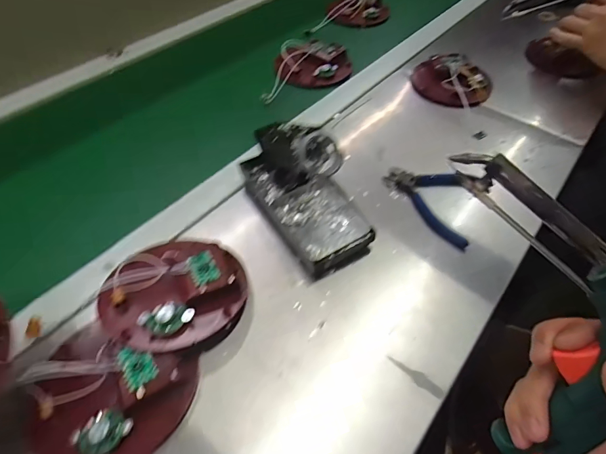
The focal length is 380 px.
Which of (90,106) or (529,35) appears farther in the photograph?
(529,35)

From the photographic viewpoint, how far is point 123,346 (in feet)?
1.037

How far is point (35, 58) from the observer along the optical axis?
36.81 inches

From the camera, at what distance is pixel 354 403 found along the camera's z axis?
2.015ft

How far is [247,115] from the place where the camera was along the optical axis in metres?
0.569

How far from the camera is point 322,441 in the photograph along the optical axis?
630 mm

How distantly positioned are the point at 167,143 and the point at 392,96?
0.337 meters

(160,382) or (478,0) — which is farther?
(478,0)

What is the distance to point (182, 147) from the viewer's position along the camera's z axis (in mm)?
558

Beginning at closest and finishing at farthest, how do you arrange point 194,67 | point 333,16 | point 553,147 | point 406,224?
1. point 406,224
2. point 553,147
3. point 194,67
4. point 333,16

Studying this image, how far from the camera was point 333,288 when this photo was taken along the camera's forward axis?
20.63 inches

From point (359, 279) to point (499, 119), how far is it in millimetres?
304

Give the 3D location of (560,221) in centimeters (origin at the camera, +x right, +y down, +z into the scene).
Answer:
(14.2, -0.3, 19.8)

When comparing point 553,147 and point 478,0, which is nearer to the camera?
point 553,147

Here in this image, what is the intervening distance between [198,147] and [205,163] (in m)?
0.025

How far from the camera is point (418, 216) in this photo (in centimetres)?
42.4

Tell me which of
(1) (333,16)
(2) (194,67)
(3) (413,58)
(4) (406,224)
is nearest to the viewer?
(4) (406,224)

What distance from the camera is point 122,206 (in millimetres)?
519

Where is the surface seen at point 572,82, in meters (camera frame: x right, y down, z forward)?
(0.423, -0.228, 0.561)

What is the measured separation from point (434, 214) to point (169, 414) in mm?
310

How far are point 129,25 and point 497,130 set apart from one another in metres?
0.991

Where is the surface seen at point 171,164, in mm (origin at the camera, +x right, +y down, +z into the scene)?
(-181, -87, 553)

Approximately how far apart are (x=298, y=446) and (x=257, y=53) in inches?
25.13
